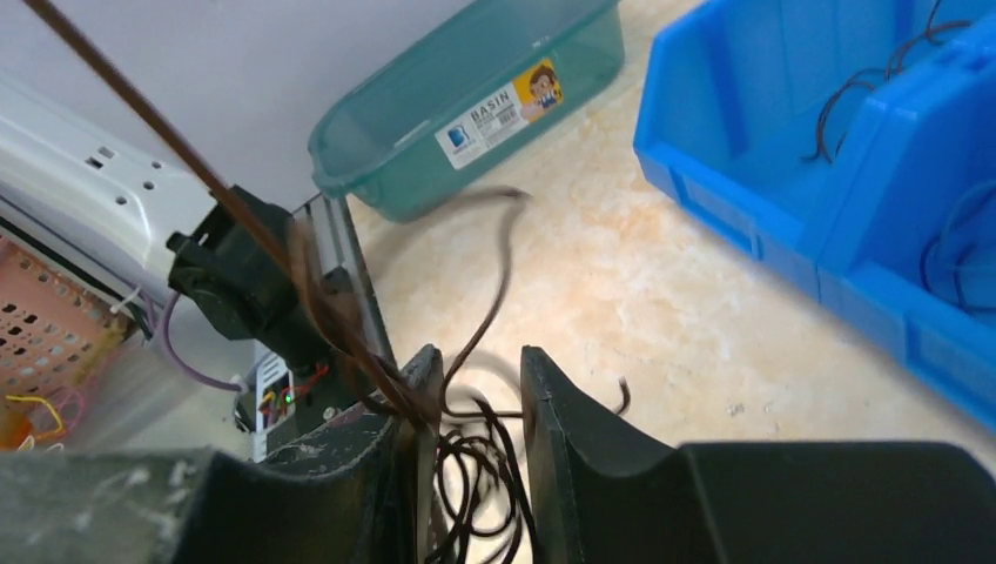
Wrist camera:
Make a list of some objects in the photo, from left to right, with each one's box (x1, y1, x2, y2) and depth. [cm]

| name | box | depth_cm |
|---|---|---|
| pink plastic basket | [0, 237, 128, 397] | 62.5 |
| teal plastic basin | [309, 0, 625, 222] | 44.5 |
| blue plastic bin | [634, 0, 934, 297] | 32.5 |
| blue plastic bin | [819, 18, 996, 429] | 18.4 |

